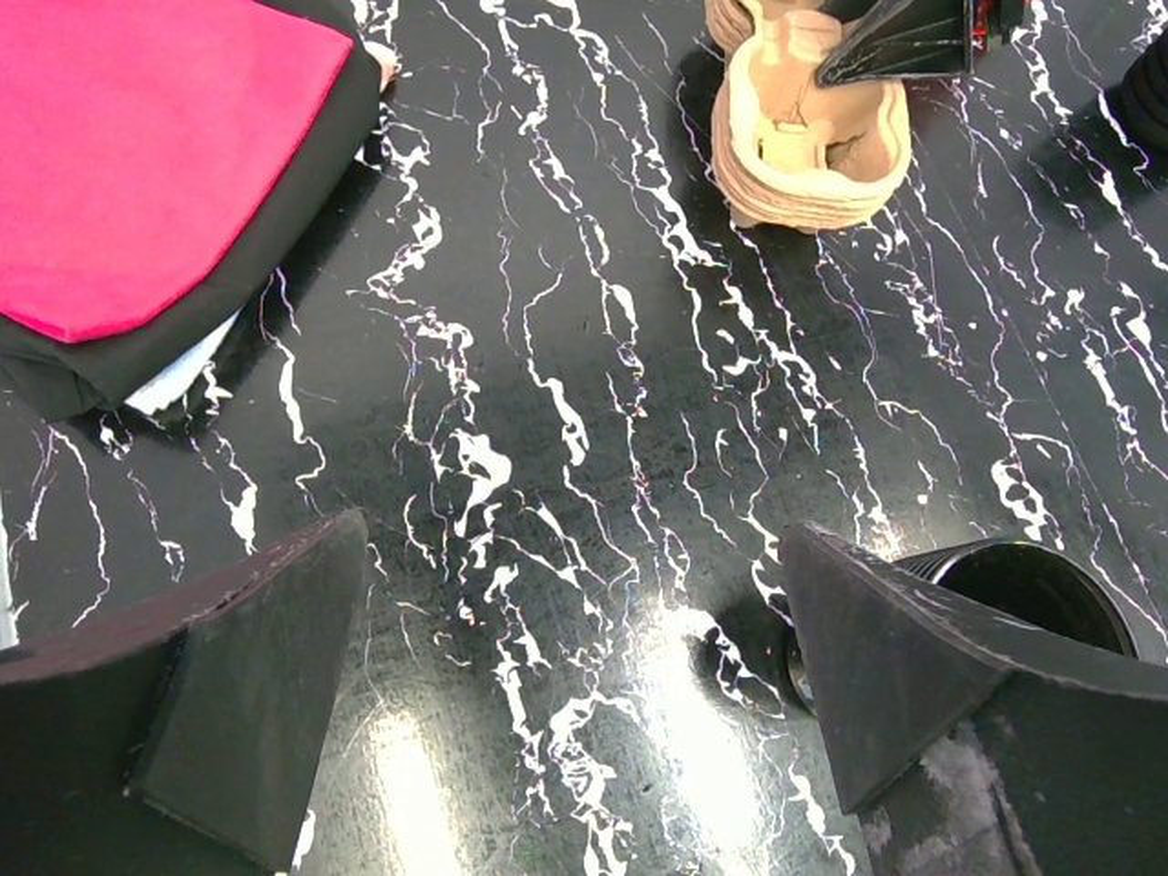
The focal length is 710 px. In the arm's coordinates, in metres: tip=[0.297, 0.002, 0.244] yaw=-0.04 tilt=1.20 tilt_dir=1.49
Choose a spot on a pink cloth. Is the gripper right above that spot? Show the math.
Pink cloth: at (146, 146)
Going straight down, the gripper lands at: (531, 626)
Offset right in the picture ≈ -0.214 m
Offset up in the picture ≈ 0.234 m
Picture right, in the arm's axes = (cos(yaw), sin(yaw)) = (cos(-0.04), sin(-0.04)) = (0.999, -0.040)
Picture up, in the arm's axes = (-sin(yaw), cos(yaw)) = (0.040, 0.999)
Move = offset right × picture right + offset up × picture up = -0.214 × (0.999, -0.040) + 0.234 × (0.040, 0.999) = (-0.204, 0.242) m
New position = tip + move = (0.297, 0.002) + (-0.204, 0.242) = (0.093, 0.244) m
Length of the move = √((-0.204)² + 0.242²) = 0.317 m
Lined up (within 0.02 m)? 0.317 ≥ 0.02, so no
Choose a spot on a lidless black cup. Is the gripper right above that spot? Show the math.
Lidless black cup: at (1032, 584)
Going straight down, the gripper lands at: (531, 626)
Offset right in the picture ≈ 0.190 m
Offset up in the picture ≈ 0.011 m
Picture right, in the arm's axes = (cos(yaw), sin(yaw)) = (cos(-0.04), sin(-0.04)) = (0.999, -0.040)
Picture up, in the arm's axes = (-sin(yaw), cos(yaw)) = (0.040, 0.999)
Move = offset right × picture right + offset up × picture up = 0.190 × (0.999, -0.040) + 0.011 × (0.040, 0.999) = (0.190, 0.003) m
New position = tip + move = (0.297, 0.002) + (0.190, 0.003) = (0.487, 0.005) m
Length of the move = √(0.190² + 0.003²) = 0.190 m
Lined up (within 0.02 m)? 0.190 ≥ 0.02, so no
